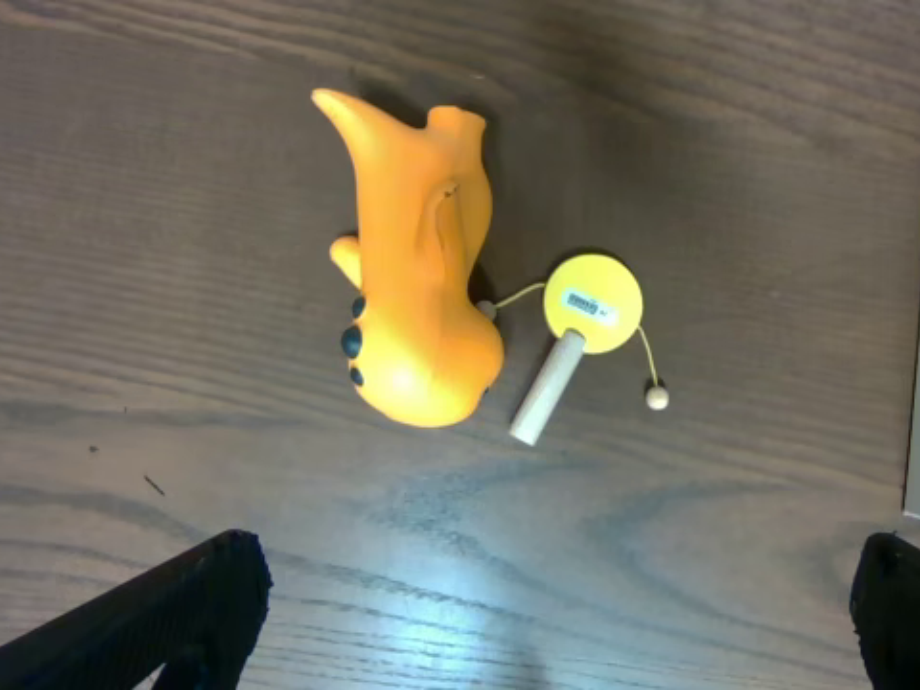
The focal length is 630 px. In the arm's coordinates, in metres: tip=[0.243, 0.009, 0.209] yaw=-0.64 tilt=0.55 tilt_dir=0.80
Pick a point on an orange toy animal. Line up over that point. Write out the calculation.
Orange toy animal: at (420, 342)
Where the gripper would land: (515, 452)
Offset right in the picture ≈ -0.039 m
Offset up in the picture ≈ 0.049 m
Picture right, in the arm's axes = (cos(yaw), sin(yaw)) = (cos(-0.64), sin(-0.64)) = (0.802, -0.597)
Picture up, in the arm's axes = (-sin(yaw), cos(yaw)) = (0.597, 0.802)
Move = offset right × picture right + offset up × picture up = -0.039 × (0.802, -0.597) + 0.049 × (0.597, 0.802) = (-0.002, 0.063) m
Goal = tip + move = (0.243, 0.009) + (-0.002, 0.063) = (0.241, 0.072) m
Distance to move = √((-0.002)² + 0.063²) = 0.063 m
Lined up before the move (within 0.02 m)? 0.063 ≥ 0.02, so no
